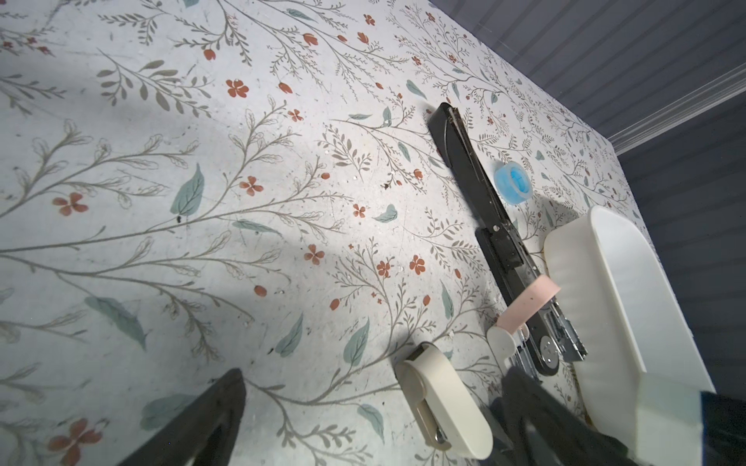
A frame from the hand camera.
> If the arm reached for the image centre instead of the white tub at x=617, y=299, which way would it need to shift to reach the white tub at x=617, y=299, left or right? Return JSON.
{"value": "right"}
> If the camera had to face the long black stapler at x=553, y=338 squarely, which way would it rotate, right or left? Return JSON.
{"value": "right"}
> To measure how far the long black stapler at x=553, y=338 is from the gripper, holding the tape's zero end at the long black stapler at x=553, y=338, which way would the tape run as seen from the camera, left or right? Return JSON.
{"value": "left"}
